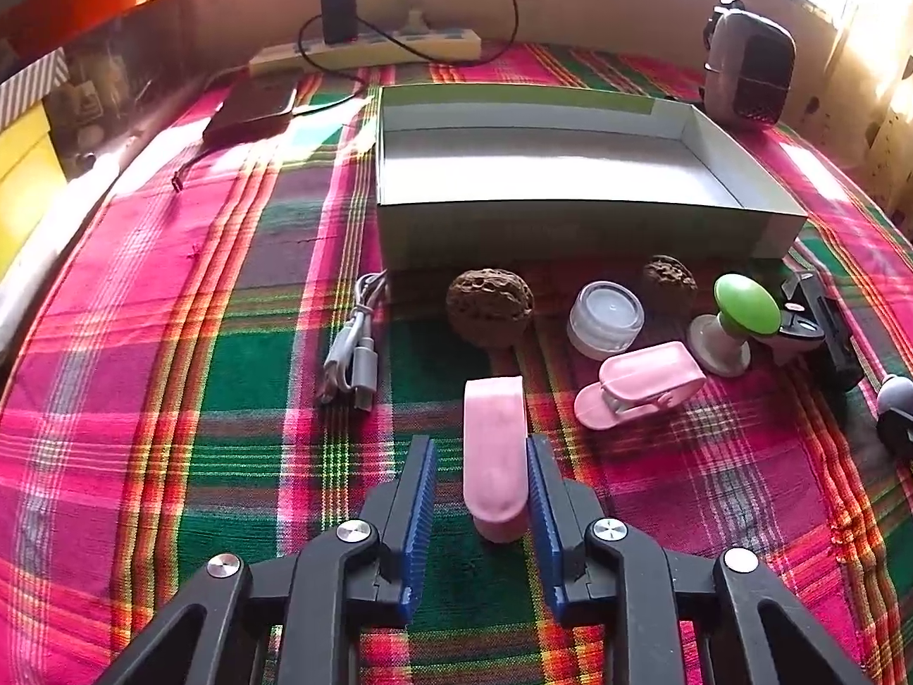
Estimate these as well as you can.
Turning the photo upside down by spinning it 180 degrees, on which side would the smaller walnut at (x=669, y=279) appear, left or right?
Left.
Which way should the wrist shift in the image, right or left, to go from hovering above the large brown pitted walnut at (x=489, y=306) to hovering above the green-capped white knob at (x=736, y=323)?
Right.
